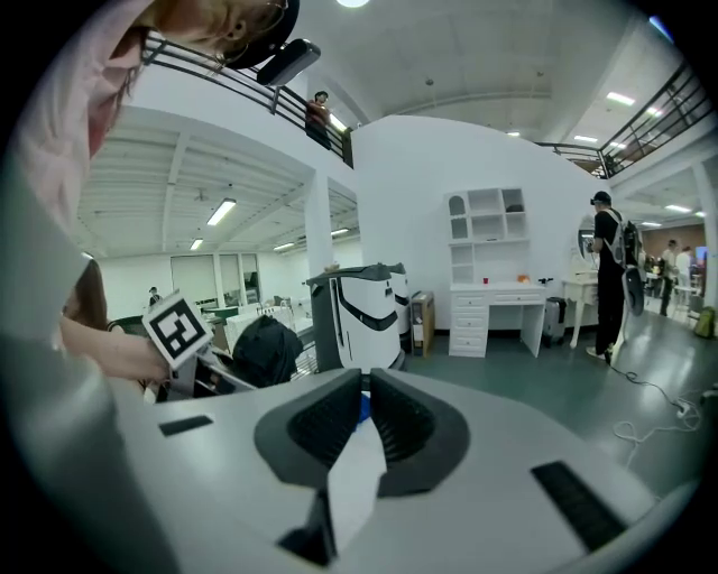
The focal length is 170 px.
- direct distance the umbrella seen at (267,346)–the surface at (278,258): 6.12 metres
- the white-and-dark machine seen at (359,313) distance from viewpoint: 1.20 metres
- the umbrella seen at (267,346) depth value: 0.21 metres
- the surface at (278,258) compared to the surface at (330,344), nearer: The surface at (330,344)
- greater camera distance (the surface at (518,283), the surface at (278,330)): The surface at (518,283)
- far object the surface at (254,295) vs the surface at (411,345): The surface at (254,295)
